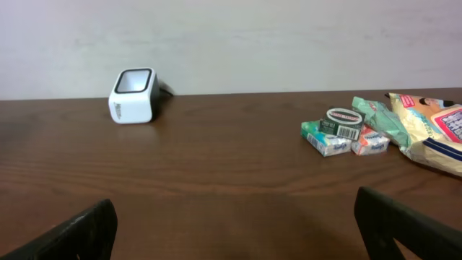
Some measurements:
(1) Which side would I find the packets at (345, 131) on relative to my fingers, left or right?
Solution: Should be right.
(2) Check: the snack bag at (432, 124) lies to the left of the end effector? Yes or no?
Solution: No.
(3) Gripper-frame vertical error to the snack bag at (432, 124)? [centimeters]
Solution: It's 7.8 cm down in the gripper's frame.
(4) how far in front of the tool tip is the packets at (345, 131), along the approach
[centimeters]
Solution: Around 26.5 cm forward.
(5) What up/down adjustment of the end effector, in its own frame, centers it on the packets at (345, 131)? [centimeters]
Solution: Go 8.7 cm down.
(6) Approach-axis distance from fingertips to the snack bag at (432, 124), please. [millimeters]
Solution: 275 mm.
